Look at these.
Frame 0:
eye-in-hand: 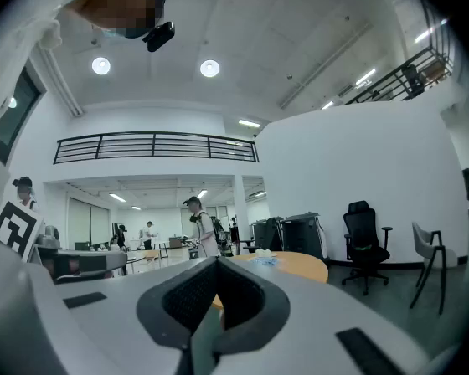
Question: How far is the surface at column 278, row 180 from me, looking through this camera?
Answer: 3.19 m.

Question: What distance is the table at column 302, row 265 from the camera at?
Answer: 0.81 m.

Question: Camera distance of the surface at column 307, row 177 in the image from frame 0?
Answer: 2.46 m.

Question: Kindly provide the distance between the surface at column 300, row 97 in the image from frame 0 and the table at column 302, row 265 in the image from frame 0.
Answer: 6.97 m.

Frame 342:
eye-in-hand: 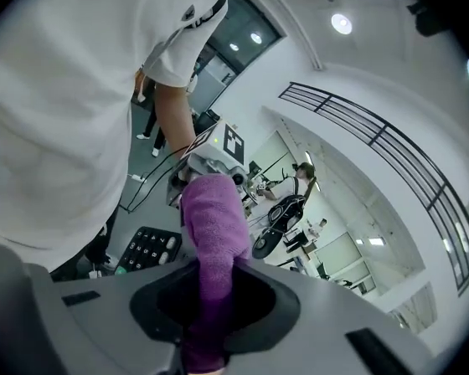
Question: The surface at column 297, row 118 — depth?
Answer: 2.73 m.

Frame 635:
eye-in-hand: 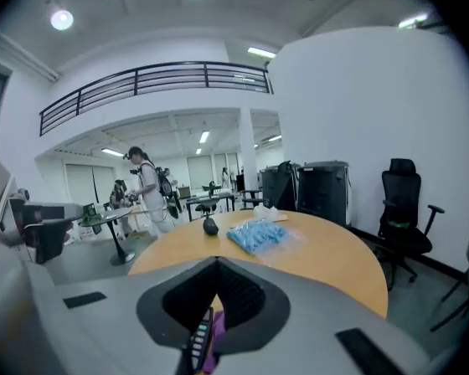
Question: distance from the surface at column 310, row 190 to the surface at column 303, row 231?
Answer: 1.10 m.

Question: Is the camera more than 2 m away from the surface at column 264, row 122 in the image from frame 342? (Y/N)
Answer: Y.

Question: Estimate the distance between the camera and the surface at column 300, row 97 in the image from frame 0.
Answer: 5.08 m.

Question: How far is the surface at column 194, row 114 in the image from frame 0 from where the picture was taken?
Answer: 3.76 m.

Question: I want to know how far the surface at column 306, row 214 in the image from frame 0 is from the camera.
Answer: 2.04 m.

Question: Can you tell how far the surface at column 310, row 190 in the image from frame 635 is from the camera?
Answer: 1.47 m.

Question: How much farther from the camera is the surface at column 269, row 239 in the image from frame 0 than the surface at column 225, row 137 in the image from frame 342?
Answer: 1.72 m.

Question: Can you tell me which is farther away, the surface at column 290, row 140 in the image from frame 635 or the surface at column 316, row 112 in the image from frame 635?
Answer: The surface at column 290, row 140 in the image from frame 635.

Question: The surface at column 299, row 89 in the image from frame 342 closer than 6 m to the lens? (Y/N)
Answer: Y.

